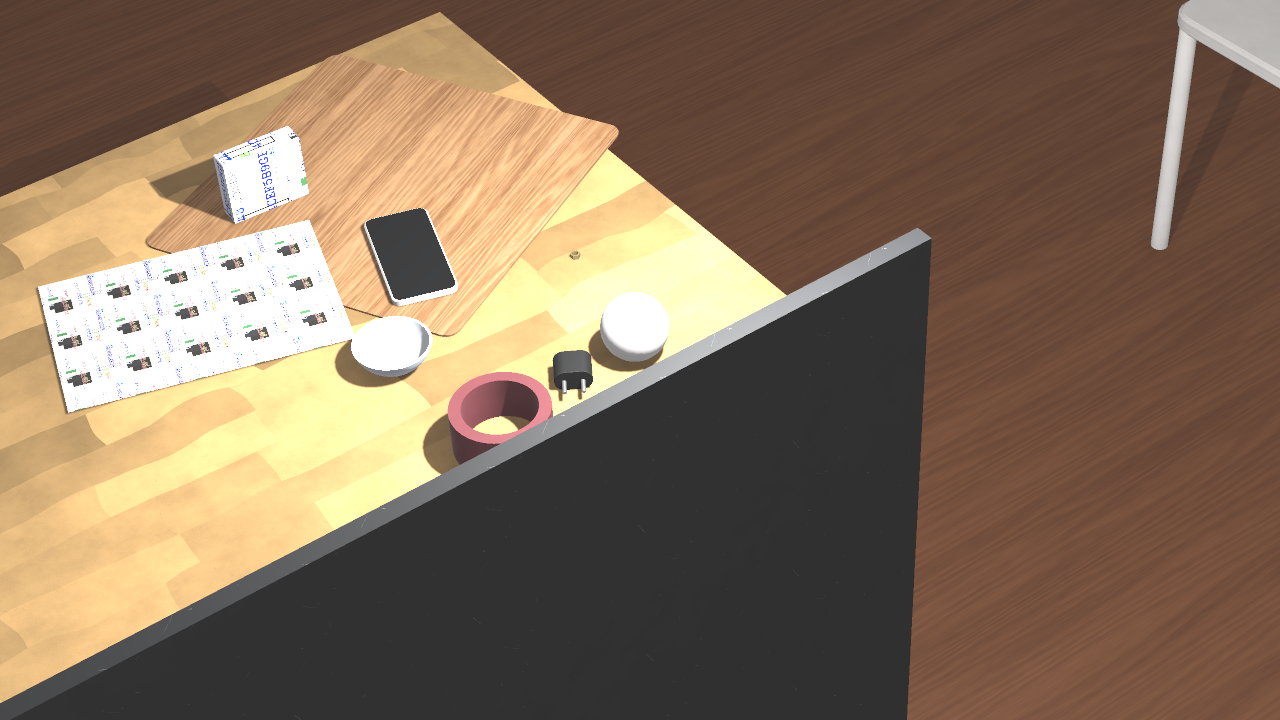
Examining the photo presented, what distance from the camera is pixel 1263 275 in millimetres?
3760

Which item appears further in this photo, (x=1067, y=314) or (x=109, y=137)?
(x=109, y=137)

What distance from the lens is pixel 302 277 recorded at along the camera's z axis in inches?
96.12

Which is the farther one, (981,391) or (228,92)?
(228,92)

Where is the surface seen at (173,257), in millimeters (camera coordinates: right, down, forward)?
(-503, -110, 2476)

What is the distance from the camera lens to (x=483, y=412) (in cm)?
226.0

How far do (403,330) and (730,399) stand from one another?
16.79 inches

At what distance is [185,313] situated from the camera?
7.895 feet

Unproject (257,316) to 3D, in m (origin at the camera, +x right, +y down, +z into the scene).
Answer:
(-0.399, -0.045, 2.397)

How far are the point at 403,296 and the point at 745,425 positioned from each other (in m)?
0.462

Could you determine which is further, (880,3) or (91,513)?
(880,3)

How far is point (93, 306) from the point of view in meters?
2.422

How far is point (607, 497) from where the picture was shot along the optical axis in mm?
2052

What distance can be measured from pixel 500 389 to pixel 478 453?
0.086m

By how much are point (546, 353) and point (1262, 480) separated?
1496 mm

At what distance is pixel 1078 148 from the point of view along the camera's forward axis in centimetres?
403.4

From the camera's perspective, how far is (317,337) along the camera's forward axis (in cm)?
236.8
